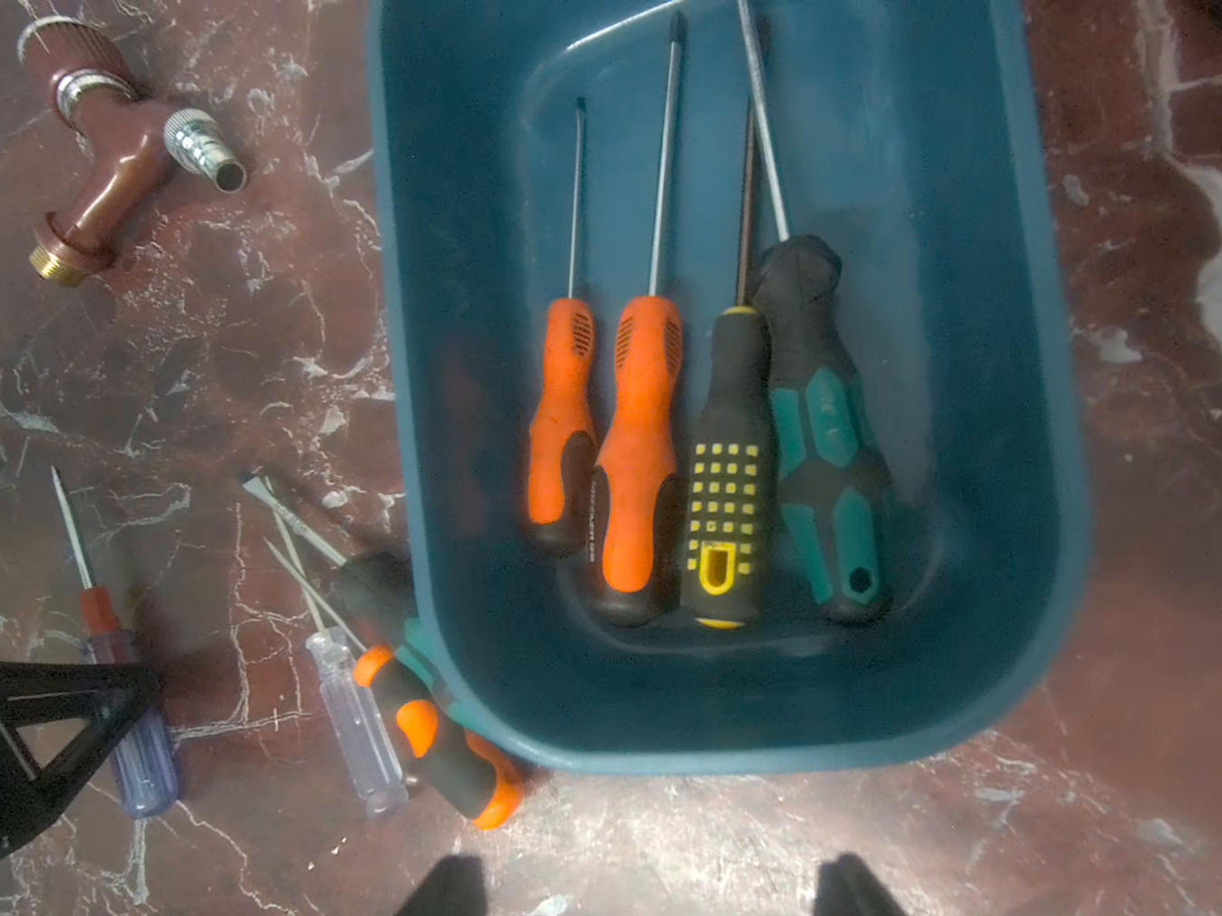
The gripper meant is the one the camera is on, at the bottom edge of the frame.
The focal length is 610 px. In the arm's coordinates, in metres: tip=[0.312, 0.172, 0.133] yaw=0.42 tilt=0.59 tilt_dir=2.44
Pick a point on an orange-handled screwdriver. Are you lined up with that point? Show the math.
Orange-handled screwdriver: at (560, 437)
Spot straight below the gripper: (713, 780)
Error right in the picture ≈ -0.059 m
Error up in the picture ≈ 0.090 m
Picture right, in the arm's axes = (cos(yaw), sin(yaw)) = (cos(0.42), sin(0.42)) = (0.913, 0.408)
Picture up, in the arm's axes = (-sin(yaw), cos(yaw)) = (-0.408, 0.913)
Move = error right × picture right + error up × picture up = -0.059 × (0.913, 0.408) + 0.090 × (-0.408, 0.913) = (-0.091, 0.058) m
New position = tip + move = (0.312, 0.172) + (-0.091, 0.058) = (0.221, 0.230) m
Length of the move = √((-0.091)² + 0.058²) = 0.108 m
Lined up (within 0.02 m)? 0.108 ≥ 0.02, so no
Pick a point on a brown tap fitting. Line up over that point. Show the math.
Brown tap fitting: at (148, 138)
Spot straight below the gripper: (713, 780)
Error right in the picture ≈ -0.261 m
Error up in the picture ≈ 0.227 m
Picture right, in the arm's axes = (cos(yaw), sin(yaw)) = (cos(0.42), sin(0.42)) = (0.913, 0.408)
Picture up, in the arm's axes = (-sin(yaw), cos(yaw)) = (-0.408, 0.913)
Move = error right × picture right + error up × picture up = -0.261 × (0.913, 0.408) + 0.227 × (-0.408, 0.913) = (-0.331, 0.101) m
New position = tip + move = (0.312, 0.172) + (-0.331, 0.101) = (-0.019, 0.273) m
Length of the move = √((-0.331)² + 0.101²) = 0.346 m
Lined up already (within 0.02 m)? 0.346 ≥ 0.02, so no
